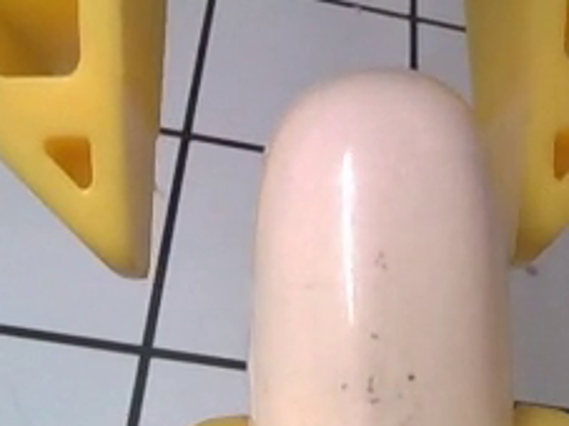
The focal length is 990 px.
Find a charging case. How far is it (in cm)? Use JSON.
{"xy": [384, 284], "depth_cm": 7.9}
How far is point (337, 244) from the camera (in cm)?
8.0
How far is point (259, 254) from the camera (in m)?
0.086
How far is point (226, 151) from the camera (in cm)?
41.7
